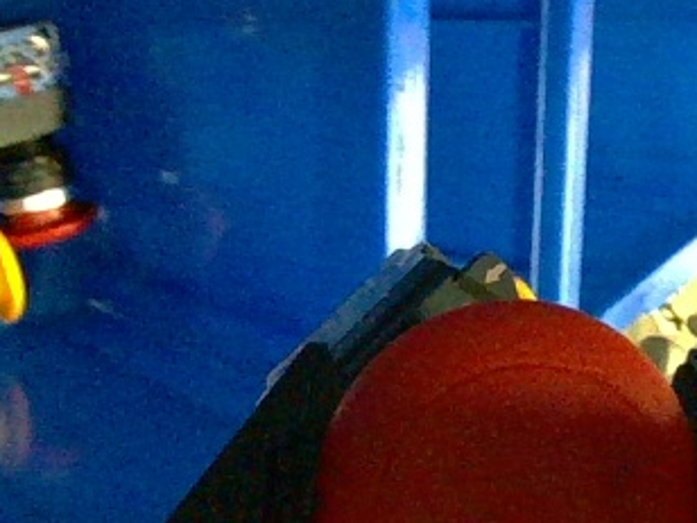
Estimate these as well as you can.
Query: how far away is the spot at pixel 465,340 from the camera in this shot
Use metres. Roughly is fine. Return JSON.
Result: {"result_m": 0.08}
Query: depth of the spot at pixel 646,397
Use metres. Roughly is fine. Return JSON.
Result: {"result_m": 0.08}
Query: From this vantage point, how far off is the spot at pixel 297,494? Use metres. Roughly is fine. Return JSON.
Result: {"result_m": 0.08}
